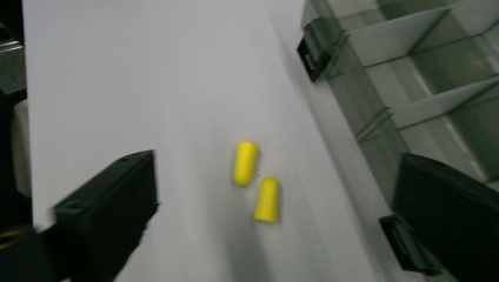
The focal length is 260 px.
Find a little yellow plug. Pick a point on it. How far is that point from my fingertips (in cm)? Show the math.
Where the fingertips would meet: pixel (269, 155), depth: about 11.2 cm
Little yellow plug: pixel (267, 205), depth: about 13.6 cm
Ahead = object depth - fingertip depth = 13.6 - 11.2 = 2.4 cm
Right of the fingertips: about 0.1 cm
Down from the fingertips: about 2.8 cm
Straight-line distance = sqrt(ahead^2 + right^2 + down^2) = sqrt(2.4^2 + 0.1^2 + 2.8^2) = 3.7 cm
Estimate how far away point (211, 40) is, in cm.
18.8
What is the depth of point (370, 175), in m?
0.151
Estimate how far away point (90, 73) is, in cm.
18.1
